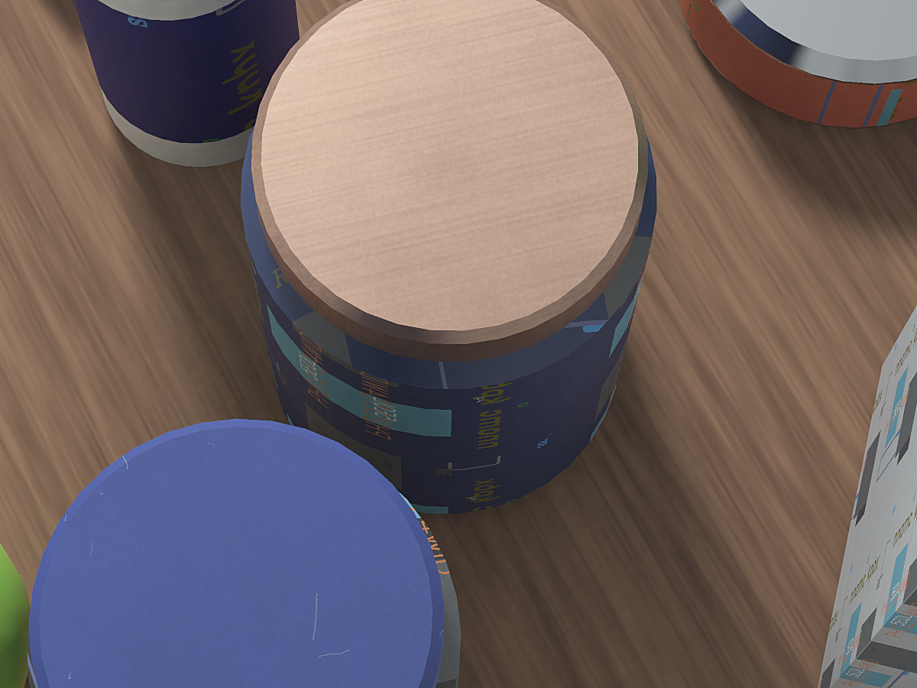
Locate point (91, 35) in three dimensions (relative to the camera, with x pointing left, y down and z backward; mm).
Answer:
(82, -69, -563)

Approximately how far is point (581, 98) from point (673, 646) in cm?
15.1

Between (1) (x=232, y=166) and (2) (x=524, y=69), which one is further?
(1) (x=232, y=166)

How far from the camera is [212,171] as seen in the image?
24.06 inches

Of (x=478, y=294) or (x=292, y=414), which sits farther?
(x=292, y=414)

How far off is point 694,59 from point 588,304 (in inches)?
6.18

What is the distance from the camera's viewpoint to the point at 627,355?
1.962ft

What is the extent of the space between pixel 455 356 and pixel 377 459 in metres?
0.073

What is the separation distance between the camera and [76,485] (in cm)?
58.6

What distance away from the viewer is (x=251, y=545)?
1.401 ft

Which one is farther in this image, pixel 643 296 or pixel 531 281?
pixel 643 296

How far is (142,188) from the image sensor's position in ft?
1.999

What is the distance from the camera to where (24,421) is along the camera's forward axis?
0.591 m

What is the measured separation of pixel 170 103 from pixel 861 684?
0.661 feet

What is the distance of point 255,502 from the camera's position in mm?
429

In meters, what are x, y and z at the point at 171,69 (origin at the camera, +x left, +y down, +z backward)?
(0.063, -0.061, -0.557)

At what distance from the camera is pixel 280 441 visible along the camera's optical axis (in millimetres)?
433
